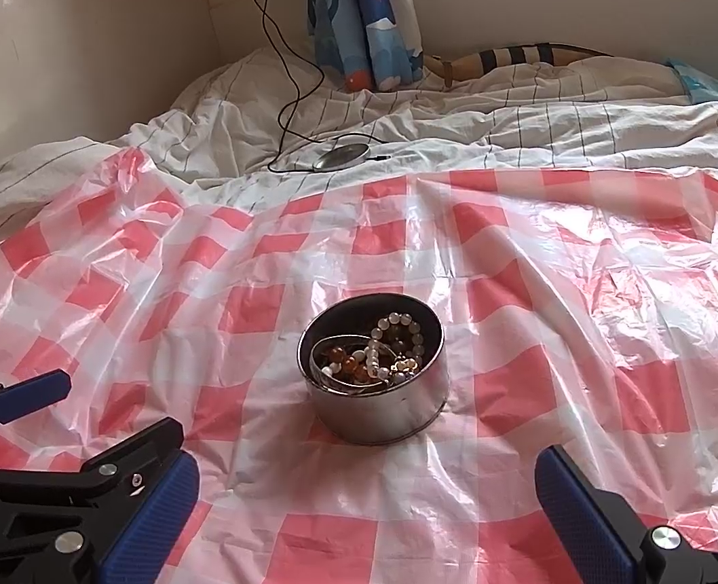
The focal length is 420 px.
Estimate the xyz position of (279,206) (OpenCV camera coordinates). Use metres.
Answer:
(-0.113, -0.124, 0.584)

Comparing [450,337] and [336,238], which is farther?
[336,238]

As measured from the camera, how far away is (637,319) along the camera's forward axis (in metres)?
0.266

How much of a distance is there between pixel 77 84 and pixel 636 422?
42.48 inches

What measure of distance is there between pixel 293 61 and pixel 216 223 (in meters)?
0.574

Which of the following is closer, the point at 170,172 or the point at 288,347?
the point at 288,347

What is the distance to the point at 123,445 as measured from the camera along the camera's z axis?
134mm

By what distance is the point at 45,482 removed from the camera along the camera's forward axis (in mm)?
99

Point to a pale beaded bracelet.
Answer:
(400, 331)

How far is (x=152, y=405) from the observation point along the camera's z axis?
321 mm

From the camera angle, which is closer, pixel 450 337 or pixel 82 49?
pixel 450 337

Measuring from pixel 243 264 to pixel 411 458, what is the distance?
295mm

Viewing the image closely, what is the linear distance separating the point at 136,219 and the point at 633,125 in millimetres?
776

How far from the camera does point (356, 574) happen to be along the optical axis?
7.25 inches

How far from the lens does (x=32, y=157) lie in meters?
0.416

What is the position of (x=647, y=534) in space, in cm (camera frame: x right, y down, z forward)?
(6.0, 4.8, 6.0)

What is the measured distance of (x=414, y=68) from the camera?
895 mm

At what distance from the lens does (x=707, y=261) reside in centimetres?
29.7
